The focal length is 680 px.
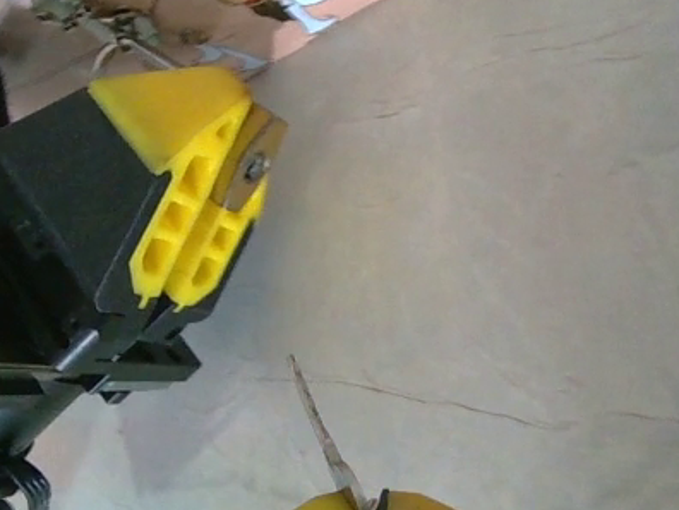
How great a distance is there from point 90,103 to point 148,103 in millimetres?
15

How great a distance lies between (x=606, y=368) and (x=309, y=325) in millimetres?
102

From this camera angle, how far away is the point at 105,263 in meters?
0.17

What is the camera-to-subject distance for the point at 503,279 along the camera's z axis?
163 mm

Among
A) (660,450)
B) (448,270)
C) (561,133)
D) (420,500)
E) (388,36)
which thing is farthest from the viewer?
(388,36)

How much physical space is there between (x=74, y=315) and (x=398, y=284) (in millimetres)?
86

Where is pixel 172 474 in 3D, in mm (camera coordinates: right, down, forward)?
(-68, 90, 274)

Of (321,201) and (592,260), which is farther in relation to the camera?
(321,201)

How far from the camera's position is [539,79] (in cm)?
16.3

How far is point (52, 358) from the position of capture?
0.17m

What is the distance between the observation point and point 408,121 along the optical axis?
19.5 centimetres

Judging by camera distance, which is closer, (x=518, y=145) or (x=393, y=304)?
(x=518, y=145)

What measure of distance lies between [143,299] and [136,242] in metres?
0.02

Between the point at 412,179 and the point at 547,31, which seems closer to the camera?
the point at 547,31

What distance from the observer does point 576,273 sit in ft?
0.48

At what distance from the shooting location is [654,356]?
0.13 m

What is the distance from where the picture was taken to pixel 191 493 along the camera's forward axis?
26.1 centimetres

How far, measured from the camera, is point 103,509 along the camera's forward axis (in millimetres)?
319

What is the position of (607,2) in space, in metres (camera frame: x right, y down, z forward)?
(0.060, -0.057, 0.151)

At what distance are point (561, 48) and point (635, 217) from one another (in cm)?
4.6

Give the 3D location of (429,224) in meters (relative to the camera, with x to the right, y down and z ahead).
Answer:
(0.025, -0.008, 0.184)

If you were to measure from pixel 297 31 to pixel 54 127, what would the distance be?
88 millimetres

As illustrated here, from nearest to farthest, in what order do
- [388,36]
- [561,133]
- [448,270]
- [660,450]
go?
[660,450]
[561,133]
[448,270]
[388,36]
